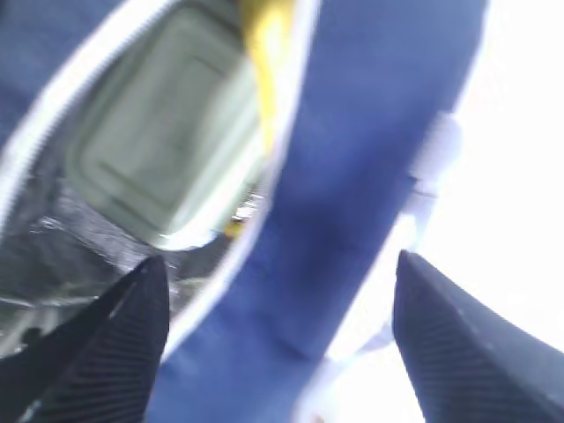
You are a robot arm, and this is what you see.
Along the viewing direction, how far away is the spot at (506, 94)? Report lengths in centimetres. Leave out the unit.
29.1
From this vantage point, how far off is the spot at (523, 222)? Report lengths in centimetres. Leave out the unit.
29.1
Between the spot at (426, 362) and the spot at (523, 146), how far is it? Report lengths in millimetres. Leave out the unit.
241
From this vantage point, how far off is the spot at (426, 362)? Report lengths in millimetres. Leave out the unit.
98
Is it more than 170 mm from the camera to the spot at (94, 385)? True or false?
false
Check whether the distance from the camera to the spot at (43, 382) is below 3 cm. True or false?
false
